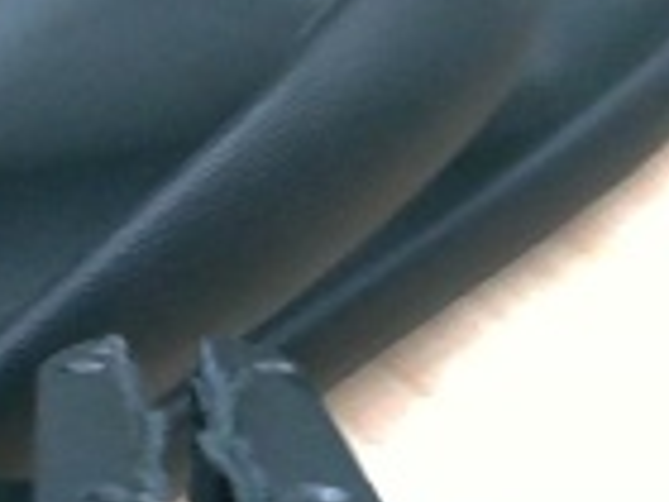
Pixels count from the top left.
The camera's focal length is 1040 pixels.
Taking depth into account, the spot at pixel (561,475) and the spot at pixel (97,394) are 9 cm apart.
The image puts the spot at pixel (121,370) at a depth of 10 cm.
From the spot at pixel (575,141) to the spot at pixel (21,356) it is 9 cm.
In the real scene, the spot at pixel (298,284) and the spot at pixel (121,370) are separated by 4 cm, point to point.
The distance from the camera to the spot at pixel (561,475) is 16 cm.
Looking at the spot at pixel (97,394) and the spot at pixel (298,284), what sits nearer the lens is the spot at pixel (97,394).
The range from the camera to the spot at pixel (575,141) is 17 cm.
